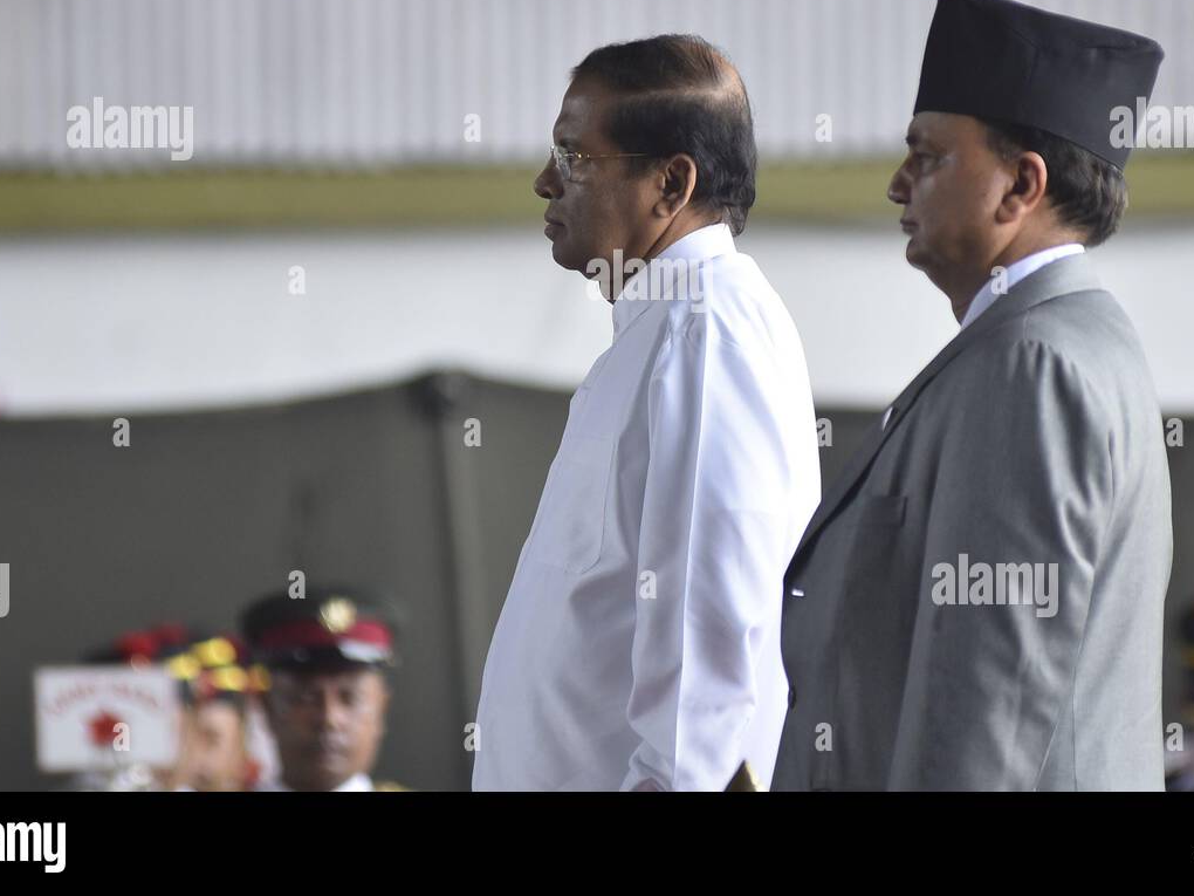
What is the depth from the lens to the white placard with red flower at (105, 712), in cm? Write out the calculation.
Opposite edges: (34, 719), (179, 719)
True size across the view ≈ 25.6 cm
Apparent size = 179 − 34 = 145 px
Focal length ≈ 4000 px
Depth = focal length × true size ÷ apparent size = 4000 × 25.6 ÷ 145 = 706.2 cm
